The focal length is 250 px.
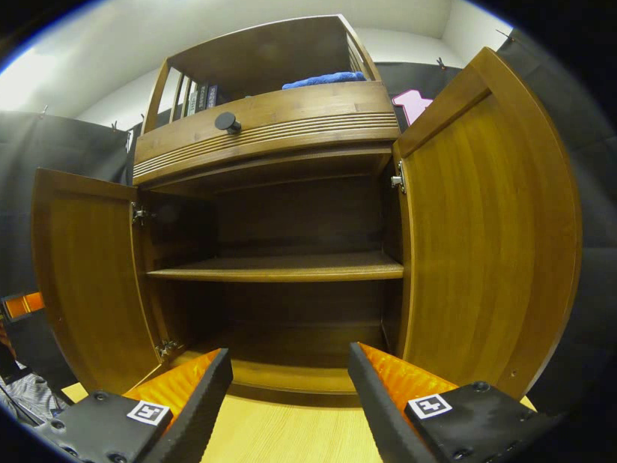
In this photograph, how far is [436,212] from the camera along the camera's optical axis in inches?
3.24

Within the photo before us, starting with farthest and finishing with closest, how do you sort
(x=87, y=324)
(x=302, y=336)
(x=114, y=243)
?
(x=302, y=336) > (x=114, y=243) > (x=87, y=324)

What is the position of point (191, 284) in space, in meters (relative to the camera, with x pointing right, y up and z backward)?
(-0.118, -0.060, -0.216)

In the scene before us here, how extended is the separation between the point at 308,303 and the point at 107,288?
0.202 metres

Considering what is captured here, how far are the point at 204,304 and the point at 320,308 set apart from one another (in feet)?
0.424

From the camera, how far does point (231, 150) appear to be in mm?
134

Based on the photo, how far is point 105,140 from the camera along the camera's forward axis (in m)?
0.360

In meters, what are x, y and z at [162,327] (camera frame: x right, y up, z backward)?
(-0.124, -0.092, -0.162)

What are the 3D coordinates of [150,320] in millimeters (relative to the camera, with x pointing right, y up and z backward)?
(-127, -80, -150)

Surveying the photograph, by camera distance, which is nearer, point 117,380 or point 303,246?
point 117,380

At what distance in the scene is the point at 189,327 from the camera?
19.9 centimetres

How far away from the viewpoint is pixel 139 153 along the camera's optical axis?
151 millimetres

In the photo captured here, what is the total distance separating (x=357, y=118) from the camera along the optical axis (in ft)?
0.398

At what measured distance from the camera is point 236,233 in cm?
27.6

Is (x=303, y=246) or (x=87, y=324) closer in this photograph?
(x=87, y=324)

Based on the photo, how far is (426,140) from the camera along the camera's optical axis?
0.260ft

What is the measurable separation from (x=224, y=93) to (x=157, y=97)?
93 millimetres

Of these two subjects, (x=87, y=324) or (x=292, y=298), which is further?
(x=292, y=298)

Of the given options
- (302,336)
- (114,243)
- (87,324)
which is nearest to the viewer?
(87,324)

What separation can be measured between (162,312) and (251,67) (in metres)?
0.319

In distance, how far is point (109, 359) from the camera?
0.320 ft

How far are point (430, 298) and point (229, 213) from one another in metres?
0.245

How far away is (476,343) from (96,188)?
0.218 m
